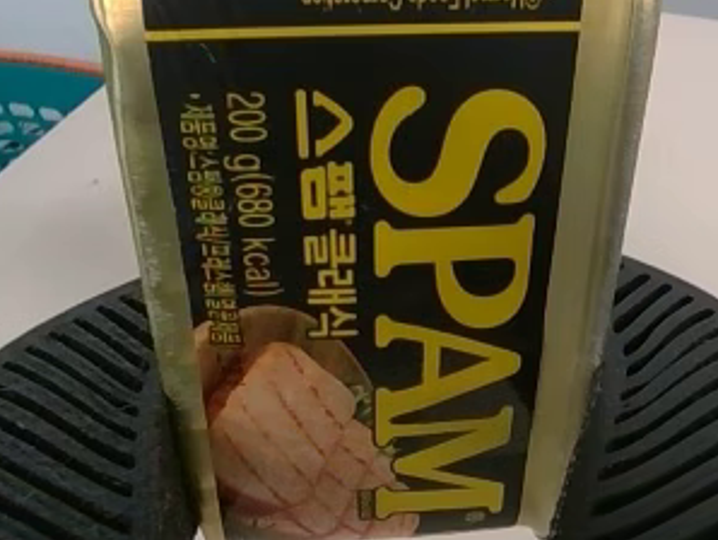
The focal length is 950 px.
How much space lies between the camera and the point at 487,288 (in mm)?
91

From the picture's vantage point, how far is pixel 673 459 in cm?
8.3

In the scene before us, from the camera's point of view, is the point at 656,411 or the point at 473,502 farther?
the point at 473,502

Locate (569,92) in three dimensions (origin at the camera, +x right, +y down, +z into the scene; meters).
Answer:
(0.018, -0.015, 0.080)

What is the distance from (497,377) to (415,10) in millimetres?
40

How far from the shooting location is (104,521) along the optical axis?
0.267ft

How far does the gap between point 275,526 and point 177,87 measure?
5.3 cm

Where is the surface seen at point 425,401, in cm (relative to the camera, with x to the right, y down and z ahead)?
(0.7, 1.4, 9.9)

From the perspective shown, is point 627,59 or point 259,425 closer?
point 627,59

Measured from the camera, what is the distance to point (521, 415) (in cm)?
10.1

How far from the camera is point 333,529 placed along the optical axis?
0.11 meters

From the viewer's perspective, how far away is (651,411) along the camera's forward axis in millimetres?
89

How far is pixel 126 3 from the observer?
0.08 meters

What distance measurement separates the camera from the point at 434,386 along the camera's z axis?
9.8 cm

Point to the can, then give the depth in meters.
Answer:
(377, 179), 0.085 meters

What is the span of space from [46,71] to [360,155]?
30.49 inches

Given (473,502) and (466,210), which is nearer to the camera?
(466,210)
